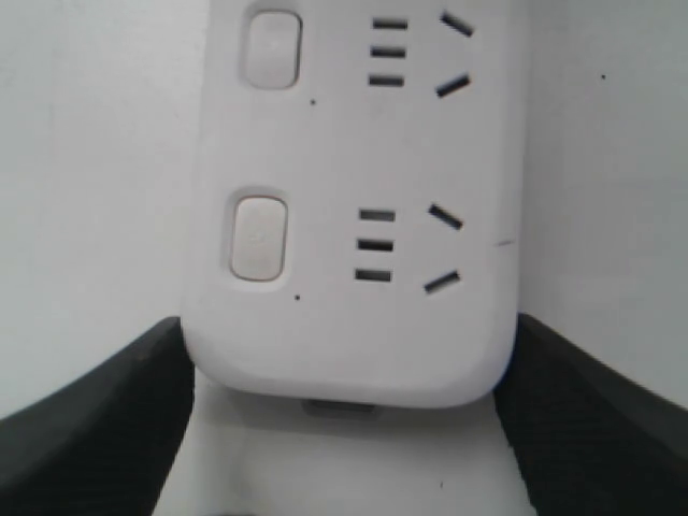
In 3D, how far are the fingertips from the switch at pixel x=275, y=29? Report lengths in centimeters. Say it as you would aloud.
eight centimetres
